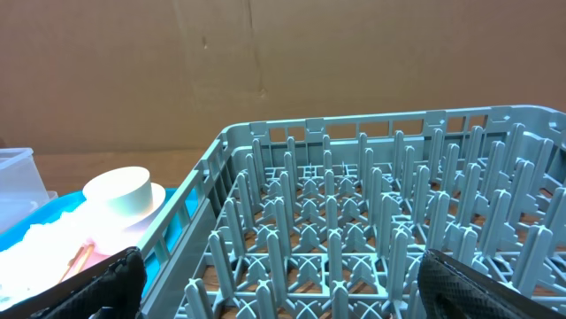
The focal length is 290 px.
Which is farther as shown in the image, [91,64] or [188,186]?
[91,64]

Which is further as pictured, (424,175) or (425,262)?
(424,175)

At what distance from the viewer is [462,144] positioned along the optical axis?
1.491 ft

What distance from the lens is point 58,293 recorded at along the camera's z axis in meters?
0.063

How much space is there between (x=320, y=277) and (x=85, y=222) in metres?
0.300

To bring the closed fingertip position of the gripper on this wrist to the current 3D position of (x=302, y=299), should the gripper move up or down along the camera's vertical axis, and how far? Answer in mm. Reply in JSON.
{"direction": "down", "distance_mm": 98}

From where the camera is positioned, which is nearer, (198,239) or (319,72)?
(198,239)

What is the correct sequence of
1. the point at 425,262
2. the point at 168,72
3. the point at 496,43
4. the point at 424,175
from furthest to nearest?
the point at 168,72 > the point at 496,43 > the point at 424,175 > the point at 425,262

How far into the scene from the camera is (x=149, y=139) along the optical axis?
0.694 m

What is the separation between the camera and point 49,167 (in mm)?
682

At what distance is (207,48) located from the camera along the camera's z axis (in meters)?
0.575

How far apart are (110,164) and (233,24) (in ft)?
1.379

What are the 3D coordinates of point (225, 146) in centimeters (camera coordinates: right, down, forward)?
(-8.9, -1.9, 46.1)

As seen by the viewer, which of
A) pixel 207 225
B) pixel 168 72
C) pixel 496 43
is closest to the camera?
pixel 207 225

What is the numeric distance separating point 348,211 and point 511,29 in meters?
0.429

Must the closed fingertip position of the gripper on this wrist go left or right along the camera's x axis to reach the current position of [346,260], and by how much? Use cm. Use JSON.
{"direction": "right", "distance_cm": 7.3}

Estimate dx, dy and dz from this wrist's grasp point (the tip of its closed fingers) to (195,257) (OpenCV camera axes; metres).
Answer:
(-0.094, 0.075, 0.223)

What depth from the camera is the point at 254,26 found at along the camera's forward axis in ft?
1.785

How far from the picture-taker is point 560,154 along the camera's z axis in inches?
15.76

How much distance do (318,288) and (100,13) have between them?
0.654 metres

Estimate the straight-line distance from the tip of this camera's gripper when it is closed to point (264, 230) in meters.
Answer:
0.267

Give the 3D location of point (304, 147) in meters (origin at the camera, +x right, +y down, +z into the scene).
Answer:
(0.041, -0.018, 0.490)

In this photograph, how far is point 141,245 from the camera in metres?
0.232

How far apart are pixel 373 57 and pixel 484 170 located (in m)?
0.270

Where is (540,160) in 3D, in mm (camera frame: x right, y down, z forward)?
(360, 4, 393)

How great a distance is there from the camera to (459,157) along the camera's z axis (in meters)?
0.459

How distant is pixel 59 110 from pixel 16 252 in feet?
1.564
